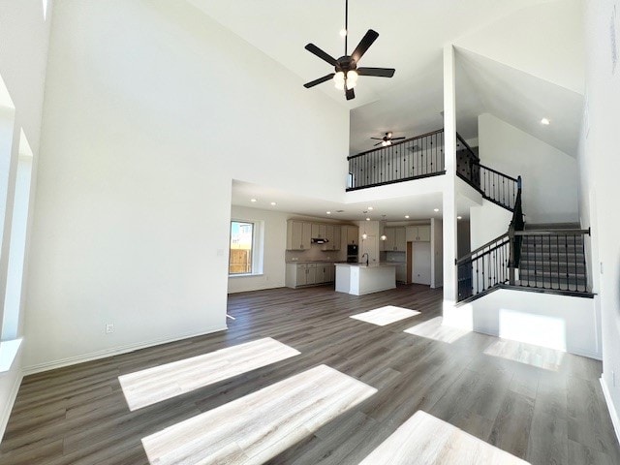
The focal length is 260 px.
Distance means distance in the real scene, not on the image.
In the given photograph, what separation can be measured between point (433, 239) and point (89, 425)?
9845 mm

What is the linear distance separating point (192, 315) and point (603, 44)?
551 centimetres

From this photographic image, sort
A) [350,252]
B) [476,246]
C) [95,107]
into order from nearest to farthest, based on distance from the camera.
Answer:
[95,107], [476,246], [350,252]

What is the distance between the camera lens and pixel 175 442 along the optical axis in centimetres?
187

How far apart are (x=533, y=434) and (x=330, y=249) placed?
8.34 metres

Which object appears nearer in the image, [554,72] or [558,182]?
[554,72]

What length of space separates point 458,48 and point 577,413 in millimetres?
5725

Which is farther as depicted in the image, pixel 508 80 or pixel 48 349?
pixel 508 80

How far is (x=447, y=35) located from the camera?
468 cm

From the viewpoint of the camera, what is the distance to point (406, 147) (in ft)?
31.5

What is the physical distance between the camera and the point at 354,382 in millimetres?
2736

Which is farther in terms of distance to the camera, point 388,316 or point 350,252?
point 350,252

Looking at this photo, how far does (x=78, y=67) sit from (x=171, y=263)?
2676 mm

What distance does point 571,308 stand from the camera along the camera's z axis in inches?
144

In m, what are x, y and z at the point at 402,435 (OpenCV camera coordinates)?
(0.70, 1.55, 1.97)

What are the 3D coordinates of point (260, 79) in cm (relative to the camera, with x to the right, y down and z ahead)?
(-96, -294, 498)

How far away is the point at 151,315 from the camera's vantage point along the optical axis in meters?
3.64

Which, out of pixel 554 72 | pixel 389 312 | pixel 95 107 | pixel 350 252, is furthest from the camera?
pixel 350 252

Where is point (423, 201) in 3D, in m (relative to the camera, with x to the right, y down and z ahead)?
(2.69, -0.74, 6.10)

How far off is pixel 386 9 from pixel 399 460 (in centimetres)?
565

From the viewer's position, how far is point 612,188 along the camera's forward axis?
6.66 feet

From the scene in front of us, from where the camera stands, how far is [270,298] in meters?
6.93

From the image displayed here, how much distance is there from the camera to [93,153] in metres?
3.22
